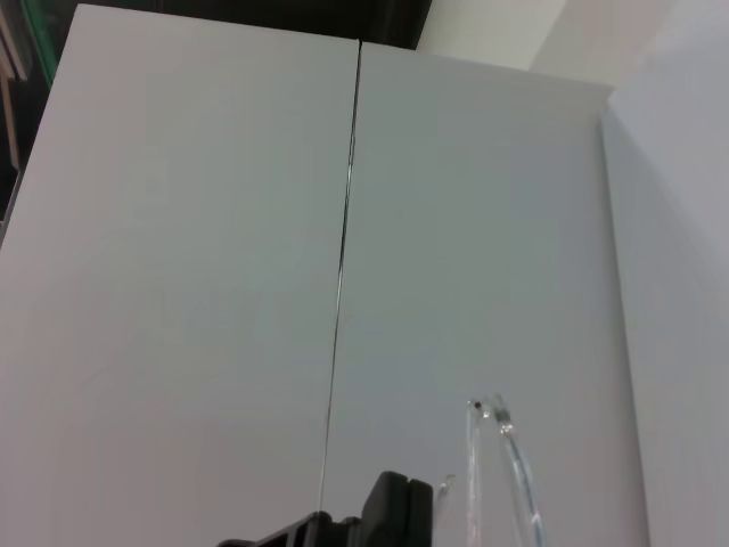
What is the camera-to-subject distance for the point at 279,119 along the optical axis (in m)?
0.923

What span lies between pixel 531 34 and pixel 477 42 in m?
0.512

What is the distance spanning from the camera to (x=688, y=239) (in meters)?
0.774

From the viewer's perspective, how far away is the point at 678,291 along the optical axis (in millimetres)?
786

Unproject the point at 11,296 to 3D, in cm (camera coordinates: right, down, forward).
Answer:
(-40.9, 2.4, 79.1)

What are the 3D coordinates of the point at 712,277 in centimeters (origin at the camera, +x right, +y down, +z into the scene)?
(35.3, 0.2, 72.3)

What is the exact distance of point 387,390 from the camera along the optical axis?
81.5cm

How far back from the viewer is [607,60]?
4.402 ft

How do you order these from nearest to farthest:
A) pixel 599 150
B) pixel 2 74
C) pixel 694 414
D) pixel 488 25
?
pixel 694 414 → pixel 599 150 → pixel 488 25 → pixel 2 74

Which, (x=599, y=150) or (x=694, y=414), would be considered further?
(x=599, y=150)

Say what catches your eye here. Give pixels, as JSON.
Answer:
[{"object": "clear temples", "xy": [519, 472]}]

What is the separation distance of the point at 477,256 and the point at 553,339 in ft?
0.462

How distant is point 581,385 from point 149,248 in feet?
1.817

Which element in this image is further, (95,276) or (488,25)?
(488,25)

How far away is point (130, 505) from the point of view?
0.729 meters

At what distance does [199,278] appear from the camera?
83.0cm

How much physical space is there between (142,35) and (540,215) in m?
0.588

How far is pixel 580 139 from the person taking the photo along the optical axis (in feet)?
3.289
